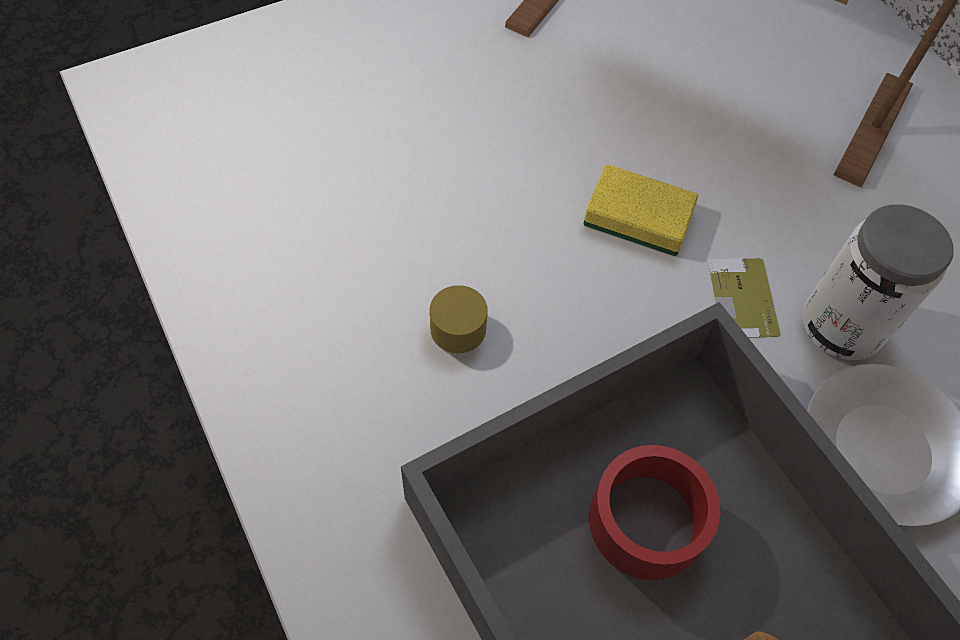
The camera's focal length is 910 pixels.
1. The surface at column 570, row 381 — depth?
Approximately 28.4 inches.
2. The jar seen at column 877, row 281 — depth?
Approximately 28.3 inches.
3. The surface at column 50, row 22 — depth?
Approximately 88.2 inches.
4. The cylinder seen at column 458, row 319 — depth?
Approximately 31.2 inches.
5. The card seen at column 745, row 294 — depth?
Approximately 33.6 inches.
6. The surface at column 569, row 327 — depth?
Approximately 32.7 inches.
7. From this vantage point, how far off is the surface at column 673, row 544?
Approximately 28.8 inches.
